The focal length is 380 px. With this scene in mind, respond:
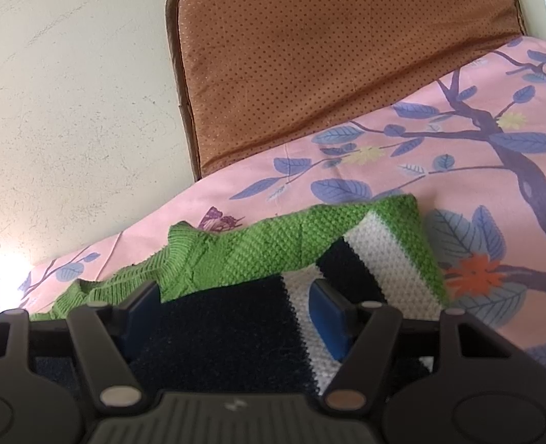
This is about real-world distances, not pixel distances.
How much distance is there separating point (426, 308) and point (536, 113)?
17.6 centimetres

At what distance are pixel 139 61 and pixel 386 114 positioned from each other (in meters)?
0.233

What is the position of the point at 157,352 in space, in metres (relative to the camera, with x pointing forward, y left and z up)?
(0.157, 0.050, -0.059)

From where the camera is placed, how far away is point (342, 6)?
299 mm

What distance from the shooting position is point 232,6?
29.0 cm

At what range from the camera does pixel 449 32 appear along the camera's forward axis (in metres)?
0.310

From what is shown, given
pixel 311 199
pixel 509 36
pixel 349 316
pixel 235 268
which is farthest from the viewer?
pixel 509 36

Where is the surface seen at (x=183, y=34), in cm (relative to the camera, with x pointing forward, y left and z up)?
(30.2, 7.7, 16.5)

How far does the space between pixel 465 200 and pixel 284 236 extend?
101 millimetres

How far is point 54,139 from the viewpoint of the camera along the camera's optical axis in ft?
1.121

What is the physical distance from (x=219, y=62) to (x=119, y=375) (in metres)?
0.305

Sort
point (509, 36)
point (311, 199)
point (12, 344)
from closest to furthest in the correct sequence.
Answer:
point (12, 344) → point (311, 199) → point (509, 36)

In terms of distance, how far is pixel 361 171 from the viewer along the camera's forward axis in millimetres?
253

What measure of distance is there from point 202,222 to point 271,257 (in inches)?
4.67

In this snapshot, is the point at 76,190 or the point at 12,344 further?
the point at 76,190

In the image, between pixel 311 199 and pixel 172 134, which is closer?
pixel 311 199

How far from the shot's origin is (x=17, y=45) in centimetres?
28.5

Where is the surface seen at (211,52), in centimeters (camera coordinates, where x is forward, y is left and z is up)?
(31.1, 5.3, 15.0)

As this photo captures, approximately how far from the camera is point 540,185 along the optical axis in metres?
0.160

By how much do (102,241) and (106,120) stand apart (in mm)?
136

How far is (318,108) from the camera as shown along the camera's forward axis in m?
0.336

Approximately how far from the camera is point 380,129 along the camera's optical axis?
1.011 feet

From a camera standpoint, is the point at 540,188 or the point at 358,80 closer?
the point at 540,188
